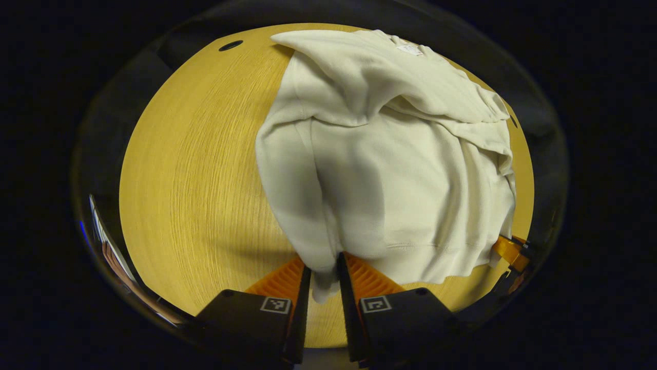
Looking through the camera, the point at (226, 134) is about 151 mm away.
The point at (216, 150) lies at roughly 150 mm from the camera.
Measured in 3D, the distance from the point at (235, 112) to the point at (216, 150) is 55 mm.
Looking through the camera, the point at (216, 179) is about 150 mm away.
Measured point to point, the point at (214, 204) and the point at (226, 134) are 89 mm apart.
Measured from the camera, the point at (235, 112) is 151 mm away.
